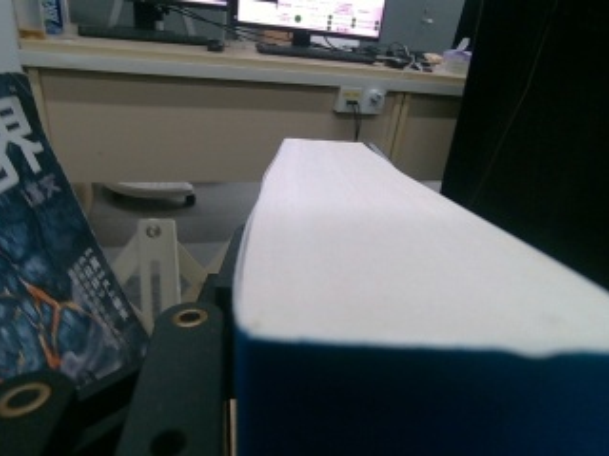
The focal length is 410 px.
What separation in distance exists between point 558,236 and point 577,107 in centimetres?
42.0

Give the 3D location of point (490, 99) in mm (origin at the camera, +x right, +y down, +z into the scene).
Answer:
(580, -403, 1305)

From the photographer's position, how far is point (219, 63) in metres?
1.260

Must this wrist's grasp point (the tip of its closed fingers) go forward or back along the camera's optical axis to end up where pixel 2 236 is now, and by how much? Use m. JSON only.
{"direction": "forward", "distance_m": 0.080}

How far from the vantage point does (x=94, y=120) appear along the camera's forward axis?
1.235 meters

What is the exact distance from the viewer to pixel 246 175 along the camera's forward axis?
1490 millimetres

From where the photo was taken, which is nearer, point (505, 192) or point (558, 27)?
point (558, 27)

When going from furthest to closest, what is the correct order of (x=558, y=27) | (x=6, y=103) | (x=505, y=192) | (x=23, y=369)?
1. (x=505, y=192)
2. (x=558, y=27)
3. (x=6, y=103)
4. (x=23, y=369)

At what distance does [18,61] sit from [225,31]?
81.6 cm

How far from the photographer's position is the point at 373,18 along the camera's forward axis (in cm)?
169.9

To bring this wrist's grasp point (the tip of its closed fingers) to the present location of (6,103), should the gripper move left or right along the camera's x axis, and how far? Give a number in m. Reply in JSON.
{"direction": "left", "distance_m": 0.163}

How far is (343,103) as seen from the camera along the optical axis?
144.9cm

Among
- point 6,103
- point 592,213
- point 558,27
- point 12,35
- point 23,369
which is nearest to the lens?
point 23,369

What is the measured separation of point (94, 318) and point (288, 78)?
122.8 cm

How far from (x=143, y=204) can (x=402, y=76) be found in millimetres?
1269

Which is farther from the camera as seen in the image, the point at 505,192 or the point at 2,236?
the point at 505,192

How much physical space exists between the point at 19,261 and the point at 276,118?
127.5 centimetres

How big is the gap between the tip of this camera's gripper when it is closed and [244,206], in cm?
196.6

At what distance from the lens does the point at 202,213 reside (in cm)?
192.6

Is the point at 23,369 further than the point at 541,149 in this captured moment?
No

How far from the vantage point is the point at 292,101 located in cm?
139.8

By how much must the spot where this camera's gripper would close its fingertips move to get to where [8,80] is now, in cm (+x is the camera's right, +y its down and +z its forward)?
(-16.2, -8.4, 9.6)

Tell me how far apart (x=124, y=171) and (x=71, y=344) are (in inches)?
48.98

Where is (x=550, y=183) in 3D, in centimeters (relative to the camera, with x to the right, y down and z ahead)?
(81.8, -14.9, 139.1)

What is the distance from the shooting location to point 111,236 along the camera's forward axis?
1654 mm

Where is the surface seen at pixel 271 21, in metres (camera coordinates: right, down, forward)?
(-0.135, -0.831, 1.645)

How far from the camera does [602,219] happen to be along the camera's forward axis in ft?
4.129
